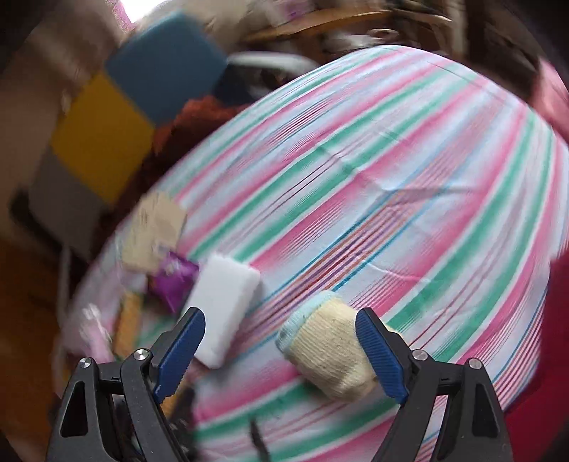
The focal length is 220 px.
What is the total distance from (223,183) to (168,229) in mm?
91

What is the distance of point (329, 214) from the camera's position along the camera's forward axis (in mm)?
193

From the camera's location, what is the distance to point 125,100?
19.61 inches

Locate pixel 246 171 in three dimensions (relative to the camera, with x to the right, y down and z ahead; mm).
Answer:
(-41, -94, 257)

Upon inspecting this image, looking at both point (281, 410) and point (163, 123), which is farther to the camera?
point (163, 123)

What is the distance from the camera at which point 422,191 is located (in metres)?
0.164

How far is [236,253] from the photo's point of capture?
0.714 ft

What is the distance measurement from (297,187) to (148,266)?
0.615 ft

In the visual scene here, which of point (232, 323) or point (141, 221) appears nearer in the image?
point (232, 323)

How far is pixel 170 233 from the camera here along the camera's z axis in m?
0.248

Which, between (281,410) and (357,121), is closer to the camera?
(281,410)

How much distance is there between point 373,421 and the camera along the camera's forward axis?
111mm

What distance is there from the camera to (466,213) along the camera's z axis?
13.9 cm

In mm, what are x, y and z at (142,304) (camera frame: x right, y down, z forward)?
(-180, 74, 239)

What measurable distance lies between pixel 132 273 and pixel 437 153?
431mm

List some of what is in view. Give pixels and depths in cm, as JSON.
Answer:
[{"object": "sock", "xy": [327, 352], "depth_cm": 11.3}, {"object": "white block", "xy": [224, 309], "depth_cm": 17.7}]

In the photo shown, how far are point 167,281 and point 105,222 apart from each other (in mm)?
536

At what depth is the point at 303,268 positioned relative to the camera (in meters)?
0.184
